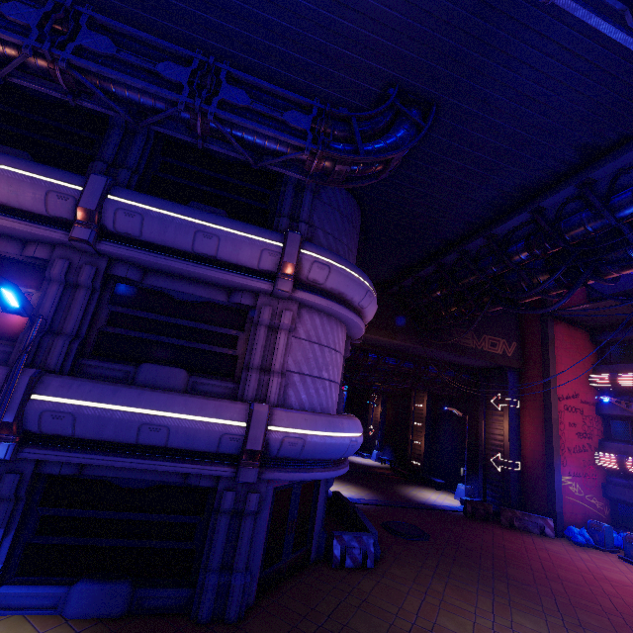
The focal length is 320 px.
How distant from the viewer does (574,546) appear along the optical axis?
1606 centimetres

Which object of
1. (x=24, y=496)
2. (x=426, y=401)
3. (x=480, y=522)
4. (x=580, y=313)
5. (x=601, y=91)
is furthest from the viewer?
(x=426, y=401)

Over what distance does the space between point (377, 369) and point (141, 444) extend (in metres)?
18.7

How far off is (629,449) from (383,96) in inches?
917

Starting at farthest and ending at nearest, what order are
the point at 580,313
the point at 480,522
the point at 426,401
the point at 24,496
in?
the point at 426,401 → the point at 580,313 → the point at 480,522 → the point at 24,496

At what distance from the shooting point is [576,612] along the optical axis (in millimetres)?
9758

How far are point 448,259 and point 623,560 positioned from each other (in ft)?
54.7

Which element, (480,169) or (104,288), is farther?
(480,169)

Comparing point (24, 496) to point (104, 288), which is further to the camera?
point (104, 288)

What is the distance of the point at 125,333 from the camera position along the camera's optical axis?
812 cm

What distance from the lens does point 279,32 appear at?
23.1 ft

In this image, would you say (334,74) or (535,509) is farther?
(535,509)

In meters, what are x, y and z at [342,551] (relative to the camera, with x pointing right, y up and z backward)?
(0.87, -7.78, -10.48)

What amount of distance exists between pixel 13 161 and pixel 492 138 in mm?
11949

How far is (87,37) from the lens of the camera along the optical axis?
5727mm

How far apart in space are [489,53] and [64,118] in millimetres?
10991

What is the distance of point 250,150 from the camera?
1061cm

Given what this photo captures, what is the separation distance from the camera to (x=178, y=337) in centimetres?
854

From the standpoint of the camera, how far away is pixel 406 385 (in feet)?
81.1

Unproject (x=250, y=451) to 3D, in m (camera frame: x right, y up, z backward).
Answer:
(-1.50, -3.08, -7.23)

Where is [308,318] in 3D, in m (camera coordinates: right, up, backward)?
(-0.25, -0.07, -9.58)

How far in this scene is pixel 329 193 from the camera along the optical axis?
10789mm

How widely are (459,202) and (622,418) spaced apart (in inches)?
733
